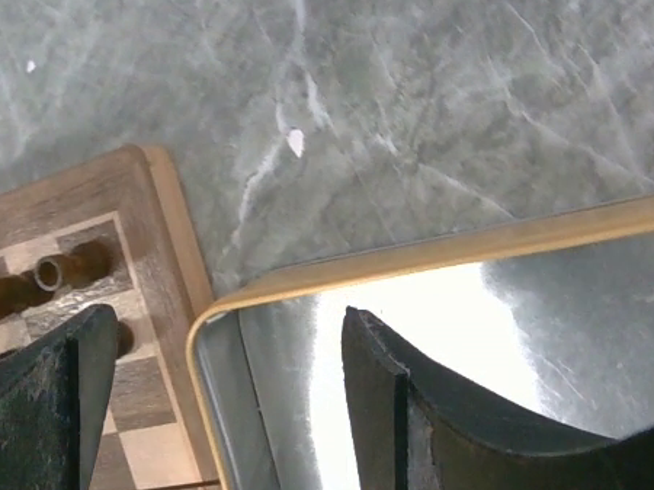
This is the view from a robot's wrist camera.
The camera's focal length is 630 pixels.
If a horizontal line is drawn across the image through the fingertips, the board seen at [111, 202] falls above it.
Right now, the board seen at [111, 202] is 13.0 cm from the gripper tips.
